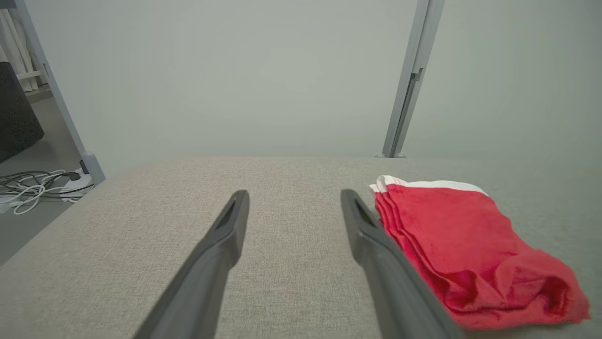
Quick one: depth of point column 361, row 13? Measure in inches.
around 23.2 in
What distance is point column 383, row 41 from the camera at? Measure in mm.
around 621 mm
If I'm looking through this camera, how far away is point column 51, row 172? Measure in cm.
around 96.6 cm
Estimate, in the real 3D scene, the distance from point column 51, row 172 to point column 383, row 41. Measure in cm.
around 142.2 cm
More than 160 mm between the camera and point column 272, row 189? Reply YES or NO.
YES
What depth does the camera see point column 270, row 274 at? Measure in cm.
around 21.0 cm
